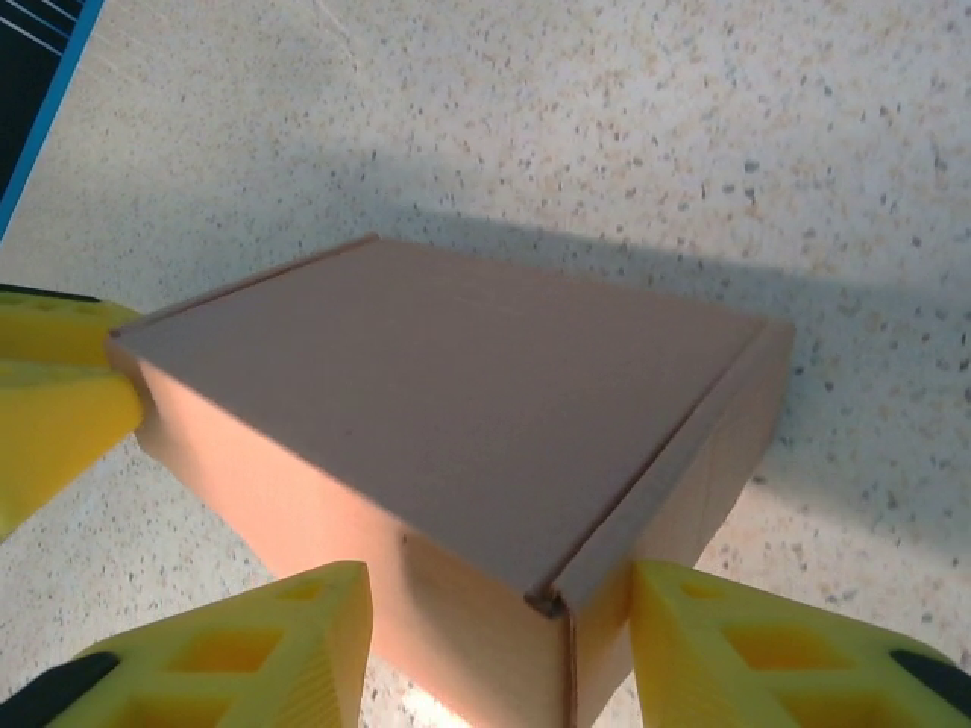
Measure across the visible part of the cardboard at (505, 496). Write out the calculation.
True size: about 13.7 cm
Opposite edges: (145, 423), (710, 538)
Size in pixels = sqrt((710 - 145)^2 + (538 - 423)^2) = 577 px
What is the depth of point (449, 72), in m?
0.266
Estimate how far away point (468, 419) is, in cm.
11.0
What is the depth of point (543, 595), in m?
0.079
